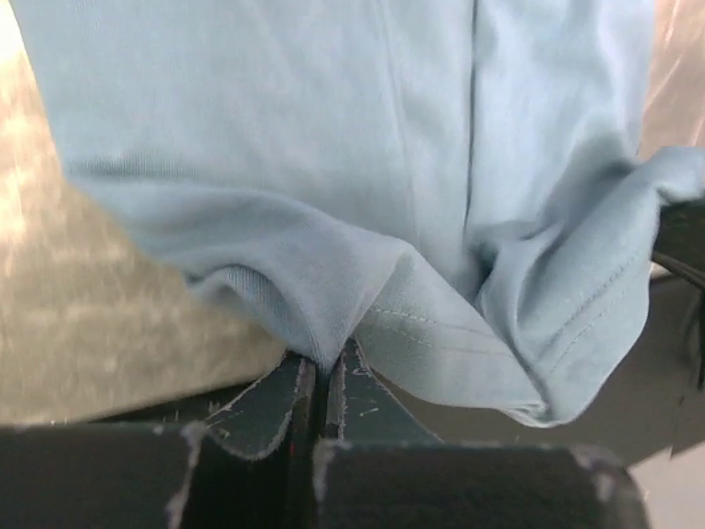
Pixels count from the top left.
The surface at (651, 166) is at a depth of 193mm.
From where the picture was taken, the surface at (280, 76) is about 176mm away.
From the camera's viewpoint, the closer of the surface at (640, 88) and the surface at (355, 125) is the surface at (355, 125).
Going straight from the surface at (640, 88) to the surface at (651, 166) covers 87mm.
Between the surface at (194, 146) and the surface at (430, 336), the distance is 95mm.
